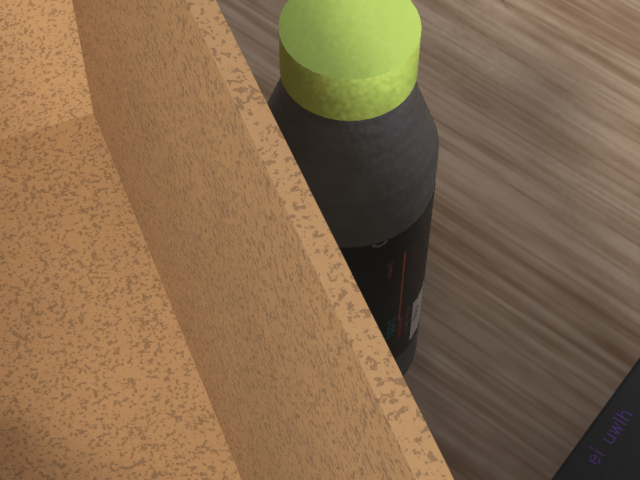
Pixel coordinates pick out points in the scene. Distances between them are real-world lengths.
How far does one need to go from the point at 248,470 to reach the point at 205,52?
0.476 feet

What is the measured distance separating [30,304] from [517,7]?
190 mm

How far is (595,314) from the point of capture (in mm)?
408

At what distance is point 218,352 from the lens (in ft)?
1.117

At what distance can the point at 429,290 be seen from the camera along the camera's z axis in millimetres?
412

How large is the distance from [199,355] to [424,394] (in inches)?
2.48

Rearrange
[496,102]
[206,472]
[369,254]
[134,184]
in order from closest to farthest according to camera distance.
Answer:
1. [369,254]
2. [206,472]
3. [134,184]
4. [496,102]

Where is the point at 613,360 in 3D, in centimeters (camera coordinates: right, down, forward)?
(8.1, 3.3, 39.9)

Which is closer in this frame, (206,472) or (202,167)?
(202,167)

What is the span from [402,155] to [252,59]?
15.8 cm

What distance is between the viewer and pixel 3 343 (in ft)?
1.304

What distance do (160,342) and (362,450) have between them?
7.36 inches

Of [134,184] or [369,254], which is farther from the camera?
[134,184]

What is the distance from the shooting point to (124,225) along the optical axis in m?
0.421

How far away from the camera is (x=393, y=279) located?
34.7 centimetres

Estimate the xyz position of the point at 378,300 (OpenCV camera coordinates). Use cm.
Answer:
(1.4, 1.5, 35.1)

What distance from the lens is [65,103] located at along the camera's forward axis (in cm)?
43.8

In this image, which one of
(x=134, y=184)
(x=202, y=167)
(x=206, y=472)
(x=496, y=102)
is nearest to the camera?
(x=202, y=167)

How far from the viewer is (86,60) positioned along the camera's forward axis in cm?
41.9

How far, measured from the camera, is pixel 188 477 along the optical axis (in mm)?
374

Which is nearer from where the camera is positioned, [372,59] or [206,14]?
[206,14]

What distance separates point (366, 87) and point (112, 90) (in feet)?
0.352

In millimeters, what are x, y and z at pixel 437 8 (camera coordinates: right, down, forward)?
(39, -77, 477)
